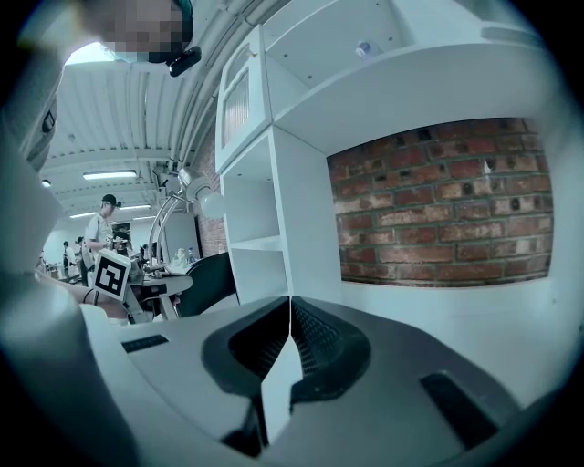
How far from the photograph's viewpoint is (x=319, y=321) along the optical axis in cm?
7.3

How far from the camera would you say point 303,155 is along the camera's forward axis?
31.0 cm

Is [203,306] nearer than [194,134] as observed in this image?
Yes

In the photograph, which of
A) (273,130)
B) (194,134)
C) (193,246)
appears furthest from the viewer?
(193,246)

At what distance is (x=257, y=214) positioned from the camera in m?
0.518

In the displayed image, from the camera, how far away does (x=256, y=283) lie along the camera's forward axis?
48.9 cm

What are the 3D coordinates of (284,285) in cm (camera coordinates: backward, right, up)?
(-59.0, -3.8, -24.4)

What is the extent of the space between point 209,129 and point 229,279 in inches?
79.13

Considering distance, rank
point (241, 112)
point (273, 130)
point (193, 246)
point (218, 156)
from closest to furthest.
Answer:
point (273, 130), point (241, 112), point (218, 156), point (193, 246)

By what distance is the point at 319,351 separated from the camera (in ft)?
0.227

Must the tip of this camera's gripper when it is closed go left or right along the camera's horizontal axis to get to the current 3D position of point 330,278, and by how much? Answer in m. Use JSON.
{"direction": "right", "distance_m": 0.113}

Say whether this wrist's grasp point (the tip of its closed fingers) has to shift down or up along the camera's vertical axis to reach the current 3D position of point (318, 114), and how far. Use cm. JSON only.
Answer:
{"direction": "up", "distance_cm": 28.3}

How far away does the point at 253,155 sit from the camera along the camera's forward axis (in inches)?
12.78

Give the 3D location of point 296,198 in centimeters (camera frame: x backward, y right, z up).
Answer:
(-27.8, 0.7, 6.8)

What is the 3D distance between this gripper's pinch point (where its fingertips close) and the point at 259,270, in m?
0.425

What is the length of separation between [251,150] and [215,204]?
17.1 cm

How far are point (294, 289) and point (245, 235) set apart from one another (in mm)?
294

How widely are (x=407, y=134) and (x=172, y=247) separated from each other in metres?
2.573

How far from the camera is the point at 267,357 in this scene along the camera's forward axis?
7.6cm

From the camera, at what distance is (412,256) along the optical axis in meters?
0.338

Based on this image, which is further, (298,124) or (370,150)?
(370,150)

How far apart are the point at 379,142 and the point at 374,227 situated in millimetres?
276

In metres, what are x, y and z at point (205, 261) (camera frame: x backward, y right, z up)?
(-0.408, -0.289, -0.100)

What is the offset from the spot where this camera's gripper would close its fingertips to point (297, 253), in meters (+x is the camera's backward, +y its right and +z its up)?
(-0.164, 0.017, 0.010)

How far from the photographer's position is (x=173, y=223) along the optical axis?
1708mm

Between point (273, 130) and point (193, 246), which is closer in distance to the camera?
point (273, 130)

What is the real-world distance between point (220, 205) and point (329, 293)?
0.348 meters
